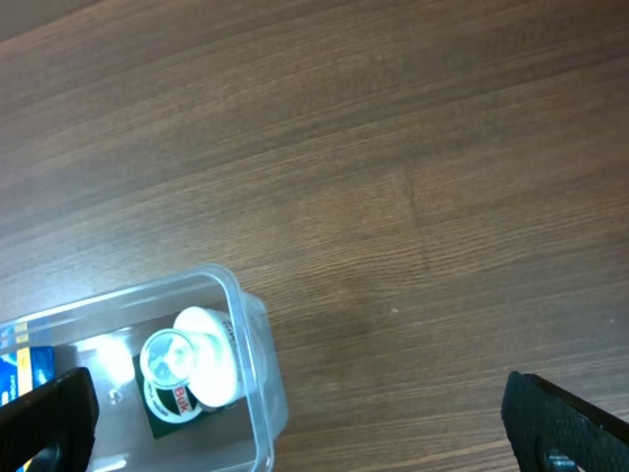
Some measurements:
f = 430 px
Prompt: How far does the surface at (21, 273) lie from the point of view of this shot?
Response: The surface at (21, 273) sits 400 millimeters from the camera.

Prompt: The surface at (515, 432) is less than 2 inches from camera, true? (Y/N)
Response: N

